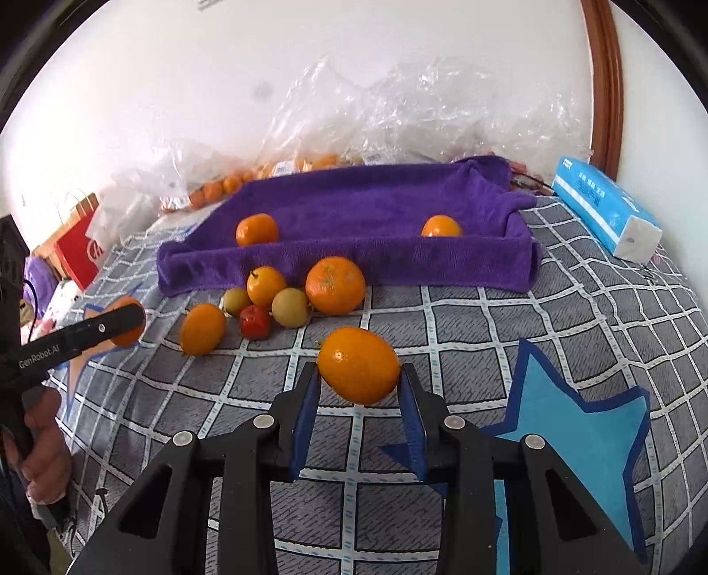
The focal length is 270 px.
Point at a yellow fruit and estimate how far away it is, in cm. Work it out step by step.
Pixel: (291, 306)
Opposite edges: (290, 287), (290, 327)
Size in pixels = 327 - 287 = 40 px
Actual size: about 2.8 cm
Depth = focal length * actual size / size in pixels = 270 * 2.8 / 40 = 18.9 cm
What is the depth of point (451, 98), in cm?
25.8
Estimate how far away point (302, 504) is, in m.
0.096
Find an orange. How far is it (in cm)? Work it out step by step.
Pixel: (359, 366)
Opposite edges: (329, 335), (388, 394)
Size in pixels = sqrt((388 - 329)^2 + (394 - 335)^2) = 83 px
Actual size: about 3.3 cm
Depth = focal length * actual size / size in pixels = 270 * 3.3 / 83 = 10.7 cm
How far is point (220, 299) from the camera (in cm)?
22.0
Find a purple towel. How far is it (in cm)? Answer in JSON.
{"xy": [367, 214], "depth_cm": 29.2}
